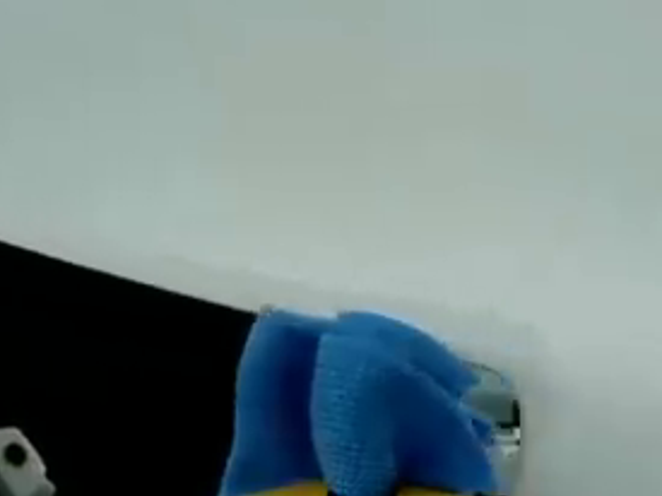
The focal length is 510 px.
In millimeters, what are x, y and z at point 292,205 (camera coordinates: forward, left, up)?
(152, 12, 13)

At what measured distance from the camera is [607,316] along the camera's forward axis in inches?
5.02

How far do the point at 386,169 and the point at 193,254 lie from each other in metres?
0.065

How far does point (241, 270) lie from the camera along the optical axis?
0.152 meters

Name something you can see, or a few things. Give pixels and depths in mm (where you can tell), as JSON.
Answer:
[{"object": "blue cloth", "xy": [357, 410], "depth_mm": 103}, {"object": "mirror", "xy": [80, 391]}]

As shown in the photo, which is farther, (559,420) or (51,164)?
(51,164)

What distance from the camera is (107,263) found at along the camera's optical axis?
0.162 m

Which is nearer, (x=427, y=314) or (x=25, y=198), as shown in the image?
(x=427, y=314)

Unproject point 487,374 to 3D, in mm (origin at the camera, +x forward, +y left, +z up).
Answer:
(129, -42, -34)

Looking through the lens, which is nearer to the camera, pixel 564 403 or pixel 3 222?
pixel 564 403

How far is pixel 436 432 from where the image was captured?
106 mm

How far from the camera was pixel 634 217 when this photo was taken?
13.1 cm

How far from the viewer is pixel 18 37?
7.92 inches

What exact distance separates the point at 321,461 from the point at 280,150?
9.5 centimetres

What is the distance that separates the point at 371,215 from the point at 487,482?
0.263 ft

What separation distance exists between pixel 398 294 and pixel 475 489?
5.8cm

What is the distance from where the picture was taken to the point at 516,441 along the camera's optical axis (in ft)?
0.402

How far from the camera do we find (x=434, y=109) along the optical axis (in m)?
0.150
